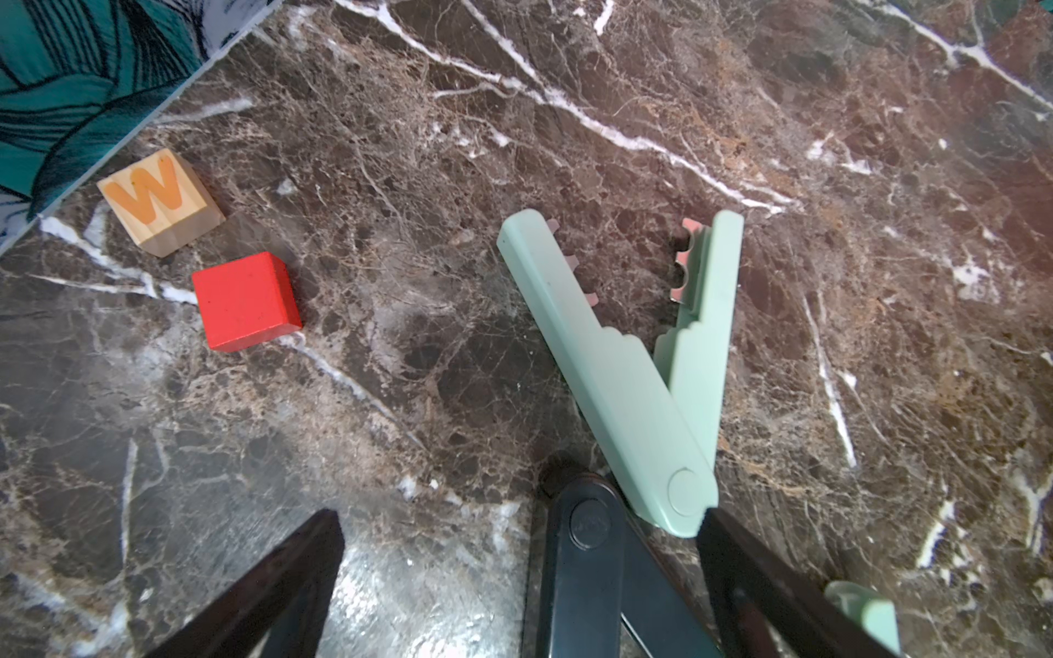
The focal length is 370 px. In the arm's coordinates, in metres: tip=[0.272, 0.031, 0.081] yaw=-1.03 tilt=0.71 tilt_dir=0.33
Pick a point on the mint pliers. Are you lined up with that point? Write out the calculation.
Mint pliers: pixel (609, 376)
Spot straight below the gripper: (489, 478)
Offset right in the image ≈ 0.046 m
Offset up in the image ≈ 0.039 m
Image right, in the arm's axes = (cos(yaw), sin(yaw)) = (cos(-1.03), sin(-1.03)) = (0.515, -0.857)
Image up, in the arm's axes = (-sin(yaw), cos(yaw)) = (0.857, 0.515)
Move = offset right × image right + offset up × image up = 0.046 × (0.515, -0.857) + 0.039 × (0.857, 0.515) = (0.057, -0.019) m
Target = tip + move = (0.272, 0.031) + (0.057, -0.019) = (0.329, 0.012) m
Distance to move = √(0.057² + (-0.019)²) = 0.060 m
Lined up (within 0.02 m)? 0.060 ≥ 0.02, so no
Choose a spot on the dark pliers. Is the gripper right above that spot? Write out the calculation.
Dark pliers: pixel (587, 569)
Spot straight below the gripper: (489, 478)
Offset right in the image ≈ 0.033 m
Offset up in the image ≈ -0.025 m
Image right, in the arm's axes = (cos(yaw), sin(yaw)) = (cos(-1.03), sin(-1.03)) = (0.515, -0.857)
Image up, in the arm's axes = (-sin(yaw), cos(yaw)) = (0.857, 0.515)
Move = offset right × image right + offset up × image up = 0.033 × (0.515, -0.857) + (-0.025) × (0.857, 0.515) = (-0.004, -0.041) m
Target = tip + move = (0.272, 0.031) + (-0.004, -0.041) = (0.268, -0.010) m
Distance to move = √((-0.004)² + (-0.041)²) = 0.041 m
Lined up (within 0.02 m)? 0.041 ≥ 0.02, so no
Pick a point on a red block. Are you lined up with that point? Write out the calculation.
Red block: pixel (245, 301)
Spot straight below the gripper: (489, 478)
Offset right in the image ≈ -0.098 m
Offset up in the image ≈ 0.067 m
Image right, in the arm's axes = (cos(yaw), sin(yaw)) = (cos(-1.03), sin(-1.03)) = (0.515, -0.857)
Image up, in the arm's axes = (-sin(yaw), cos(yaw)) = (0.857, 0.515)
Move = offset right × image right + offset up × image up = -0.098 × (0.515, -0.857) + 0.067 × (0.857, 0.515) = (0.007, 0.118) m
Target = tip + move = (0.272, 0.031) + (0.007, 0.118) = (0.279, 0.149) m
Distance to move = √(0.007² + 0.118²) = 0.118 m
Lined up (within 0.02 m)? 0.118 ≥ 0.02, so no
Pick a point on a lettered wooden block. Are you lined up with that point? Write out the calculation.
Lettered wooden block: pixel (159, 200)
Spot straight below the gripper: (489, 478)
Offset right in the image ≈ -0.136 m
Offset up in the image ≈ 0.105 m
Image right, in the arm's axes = (cos(yaw), sin(yaw)) = (cos(-1.03), sin(-1.03)) = (0.515, -0.857)
Image up, in the arm's axes = (-sin(yaw), cos(yaw)) = (0.857, 0.515)
Move = offset right × image right + offset up × image up = -0.136 × (0.515, -0.857) + 0.105 × (0.857, 0.515) = (0.020, 0.171) m
Target = tip + move = (0.272, 0.031) + (0.020, 0.171) = (0.292, 0.202) m
Distance to move = √(0.020² + 0.171²) = 0.172 m
Lined up (within 0.02 m)? 0.172 ≥ 0.02, so no
